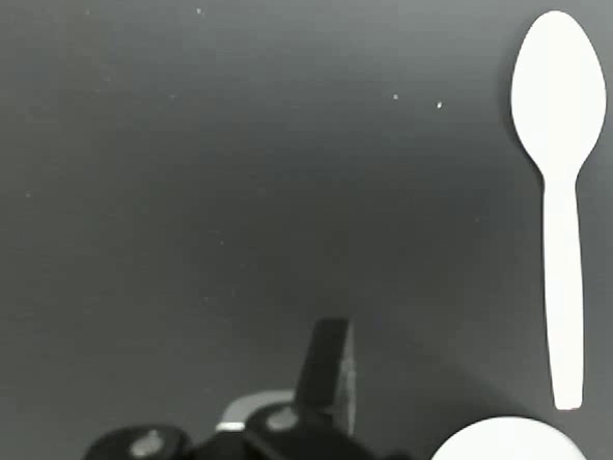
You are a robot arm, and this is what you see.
sensor-to-surface at x=432, y=142 distance - 0.264 meters
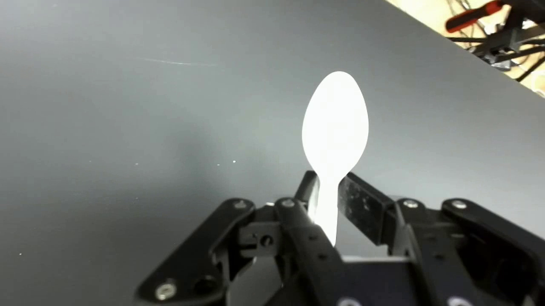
sensor-to-white spoon at x=335, y=123 distance - 0.170 meters
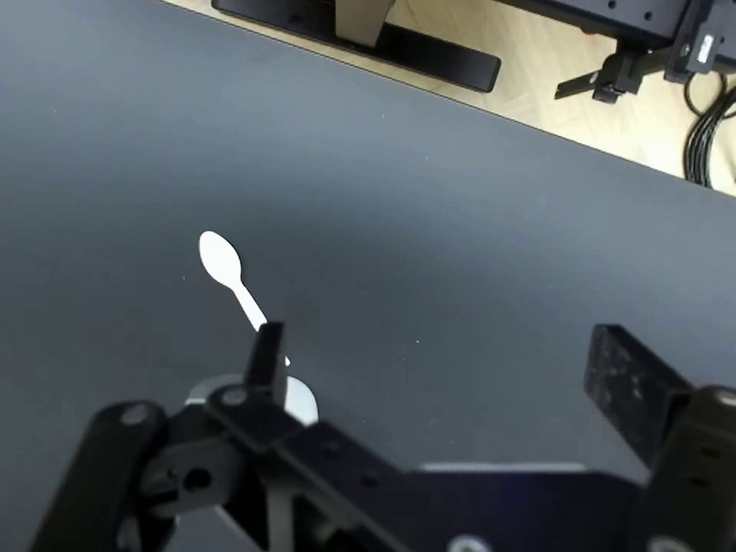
sensor-to-mug at x=301, y=400 distance - 0.525 meters
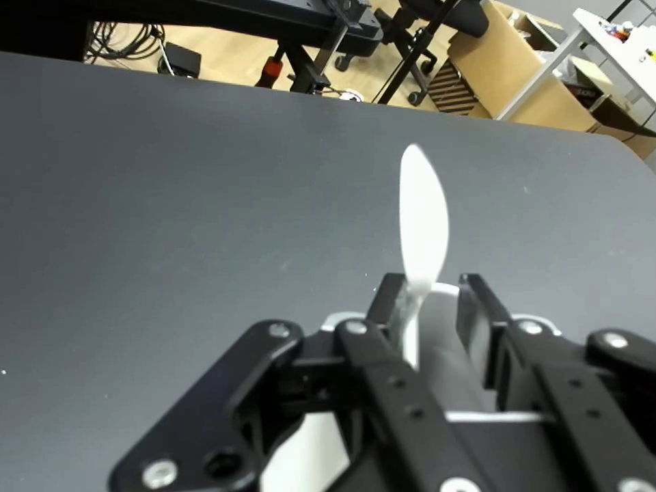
sensor-to-surface at x=635, y=443 distance - 0.078 meters
